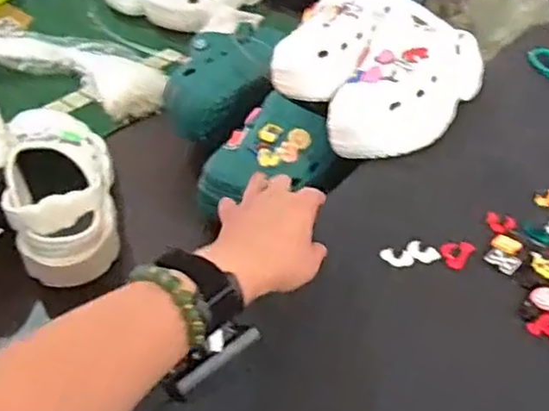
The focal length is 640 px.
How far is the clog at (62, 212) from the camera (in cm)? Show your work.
Edges: (46, 107), (65, 289)
Real size ~ 21.2 cm
Size in pixels = sqrt((65 - 46)**2 + (289 - 107)**2) = 183 px
Distance from the camera = focal length * real size / size in pixels = 640 * 21.2 / 183 = 74.1 cm
